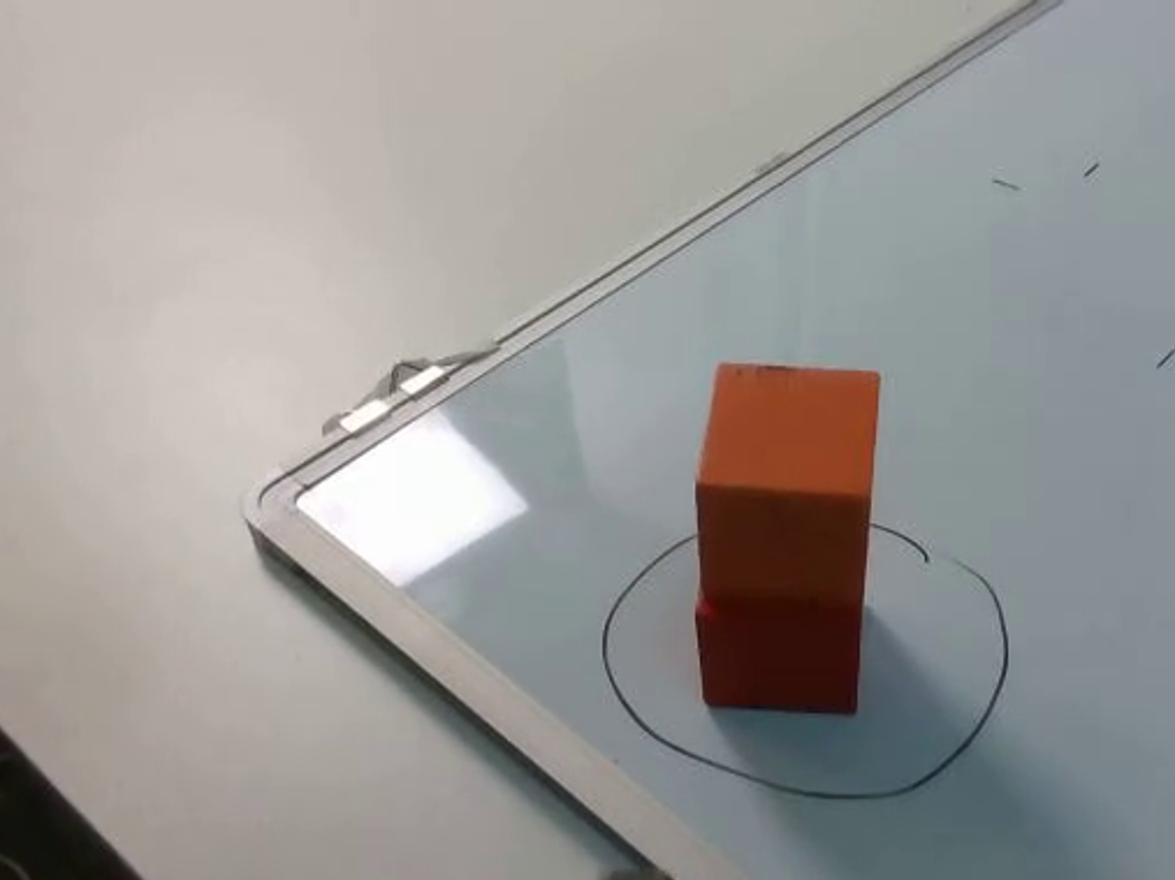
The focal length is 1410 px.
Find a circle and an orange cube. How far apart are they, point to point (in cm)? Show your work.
Circle: at (932, 670), depth: about 46.7 cm
Orange cube: at (784, 487), depth: about 38.5 cm
Gap in the image plane: about 7.6 cm
Depth gap = 46.7 - 38.5 = 8.2 cm
Total distance = sqrt(gap in the image plane^2 + depth gap^2) = sqrt(7.6^2 + 8.2^2) = 11.2 cm
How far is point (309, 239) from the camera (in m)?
0.647
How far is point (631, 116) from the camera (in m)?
0.712
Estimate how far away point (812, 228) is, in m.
0.635
